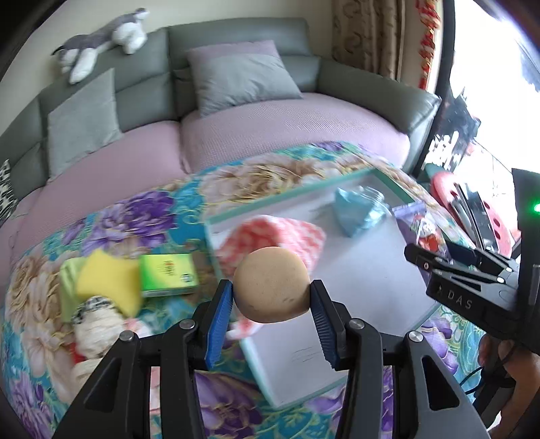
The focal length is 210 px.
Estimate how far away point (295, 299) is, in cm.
11.3
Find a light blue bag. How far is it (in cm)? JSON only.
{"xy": [357, 210], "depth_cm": 23.4}
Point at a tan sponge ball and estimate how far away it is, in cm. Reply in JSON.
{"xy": [272, 285], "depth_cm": 11.6}
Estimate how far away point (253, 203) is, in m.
0.27
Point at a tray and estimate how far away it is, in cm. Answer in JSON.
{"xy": [367, 289], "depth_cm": 21.2}
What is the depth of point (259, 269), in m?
0.12
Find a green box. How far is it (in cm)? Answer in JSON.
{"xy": [166, 275], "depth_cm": 20.1}
